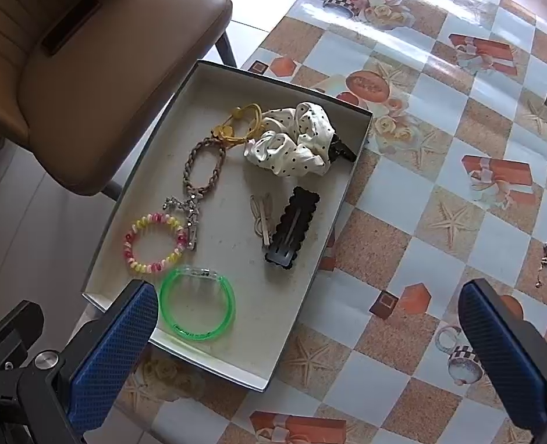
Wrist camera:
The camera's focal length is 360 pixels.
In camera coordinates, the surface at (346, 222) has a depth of 35.6 centimeters.
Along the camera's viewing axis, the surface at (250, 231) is 36.0 centimeters out.
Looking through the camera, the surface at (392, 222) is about 35.0 centimeters away.
